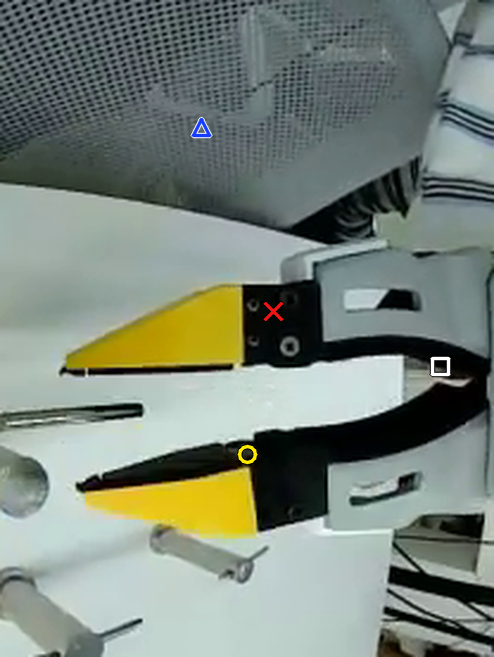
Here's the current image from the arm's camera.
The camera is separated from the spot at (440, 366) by 15.9cm.
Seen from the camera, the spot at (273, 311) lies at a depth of 12.9cm.
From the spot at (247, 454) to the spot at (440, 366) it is 7.3cm.
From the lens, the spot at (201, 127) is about 26.0cm away.
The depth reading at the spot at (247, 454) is 13.1cm.
